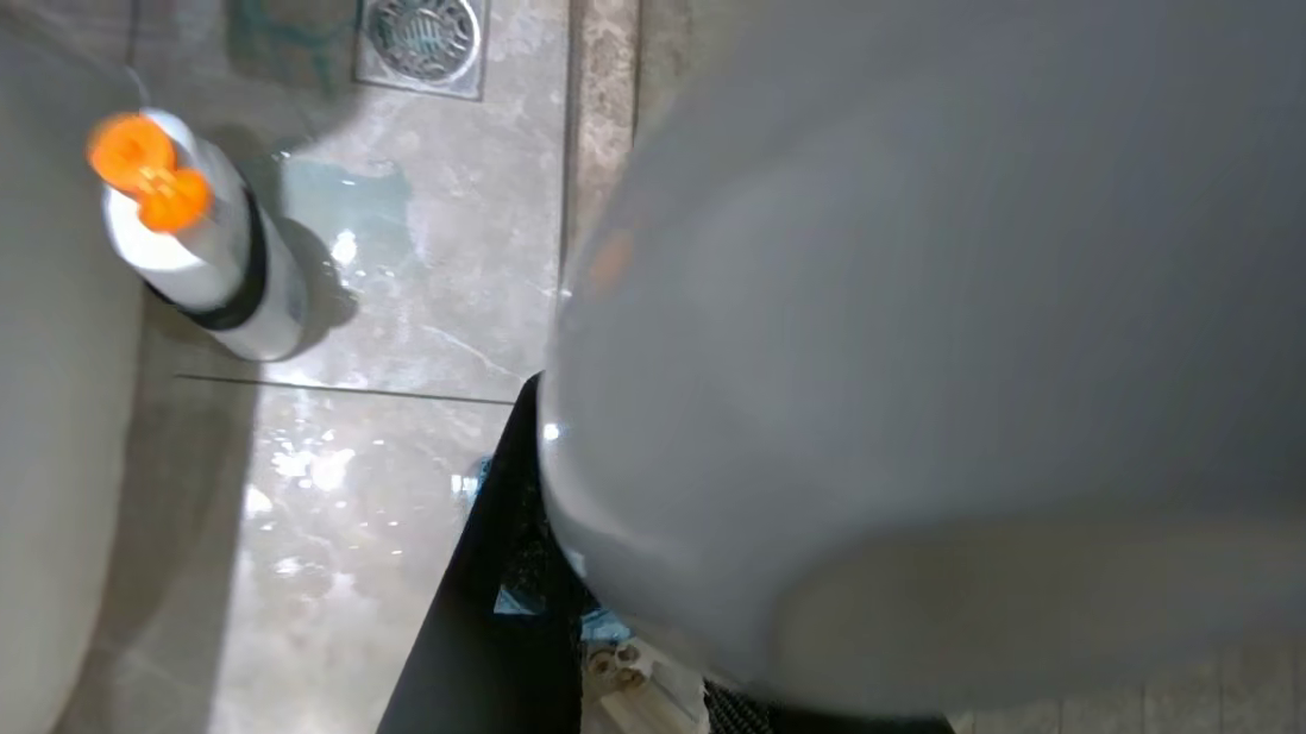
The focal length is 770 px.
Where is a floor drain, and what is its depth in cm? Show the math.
Location: (421, 38)
Opposite edges: (359, 42), (483, 50)
Span in the image = sqrt((483 - 359)**2 + (50 - 42)**2) = 124 px
Real span ~ 10.0 cm
Distance = focal length * real span / span in the image = 770 * 10.0 / 124 = 62.1 cm
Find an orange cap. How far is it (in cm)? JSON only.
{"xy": [175, 200], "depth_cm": 30.2}
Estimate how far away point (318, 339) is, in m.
0.581
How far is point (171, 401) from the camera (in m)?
0.558
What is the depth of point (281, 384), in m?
0.574
